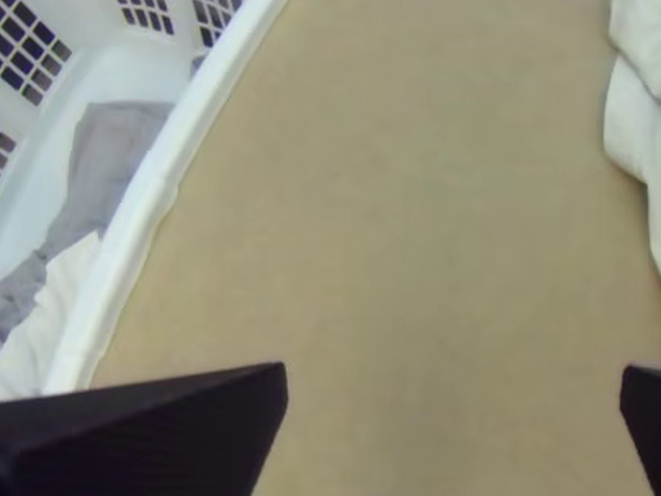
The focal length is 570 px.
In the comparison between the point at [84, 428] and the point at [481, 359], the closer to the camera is the point at [84, 428].
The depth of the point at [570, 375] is 0.26 m.
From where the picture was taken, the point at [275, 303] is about 0.29 m away.
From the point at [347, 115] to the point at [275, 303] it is 0.11 m.
